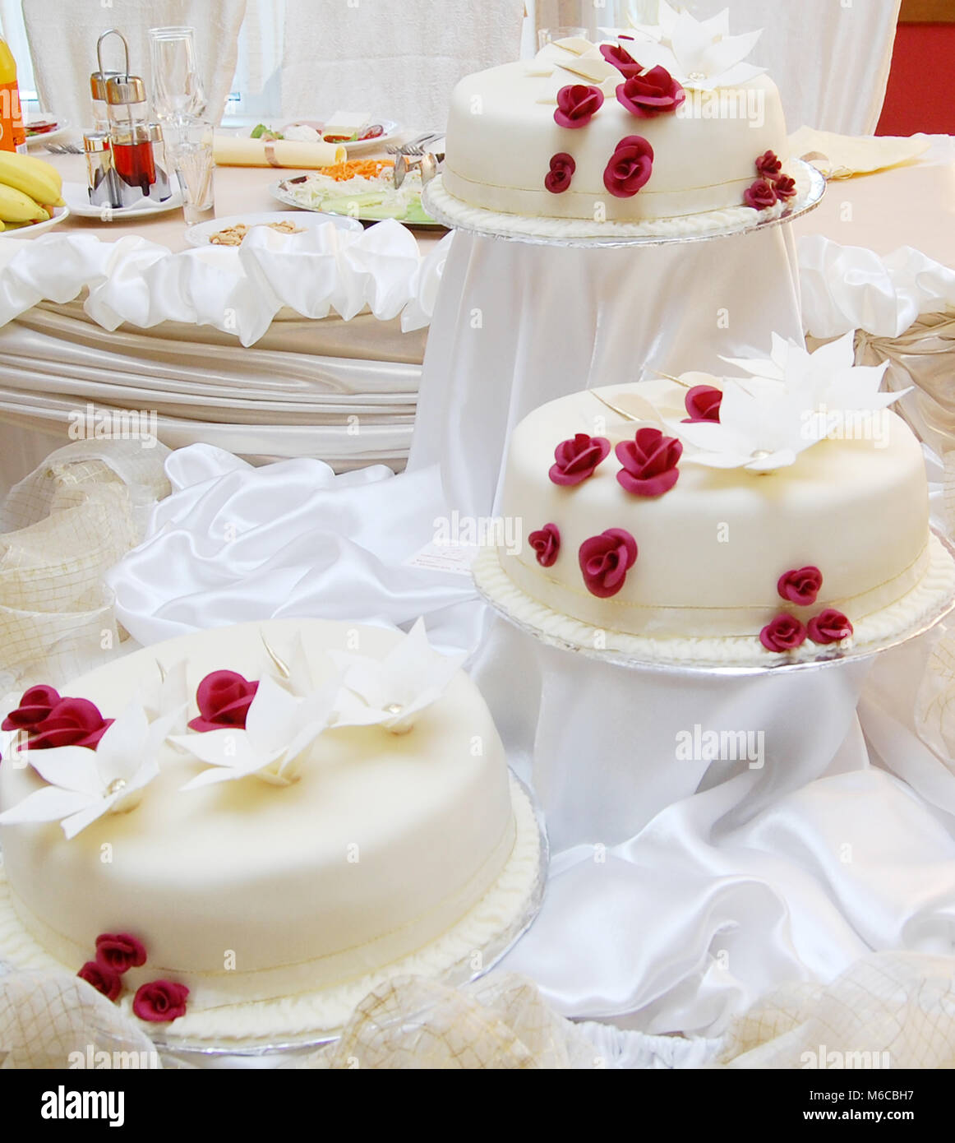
Hey, which is nearer the camera, the spot at x=875, y=601 or the cake pedestal wrapped in fabric seen at x=580, y=331? -> The spot at x=875, y=601
Find the distance between the round cake plate seen at x=453, y=976 and the white fondant cake seen at x=614, y=110. Give it in m. -> Approximately 0.69 meters
Give me the range from the camera to the small white plate seen at x=266, y=217. Give it in m. -> Approximately 2.07 meters
Guess how far the round cake plate seen at x=453, y=976 is from the lens. Give it in m. -> Approximately 1.23 meters
is the silver cake stand seen at x=589, y=228 closer than 2 meters to the camera
Reply YES or NO. -> YES
Find the distance between the small white plate seen at x=266, y=217 and the spot at x=875, y=601. Give it in m. -> Approximately 0.97 meters
